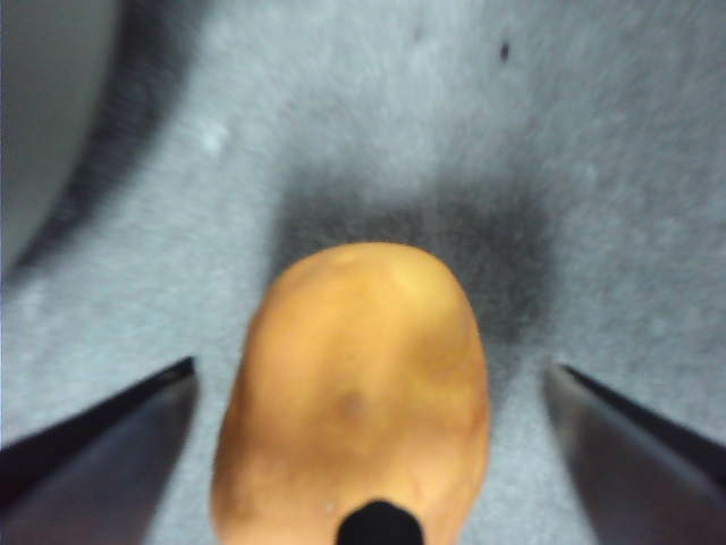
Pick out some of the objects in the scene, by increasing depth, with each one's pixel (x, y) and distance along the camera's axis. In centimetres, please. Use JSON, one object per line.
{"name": "orange plush toy", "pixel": [361, 379], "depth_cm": 10.1}
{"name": "gray bowl", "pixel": [57, 57], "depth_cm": 11.6}

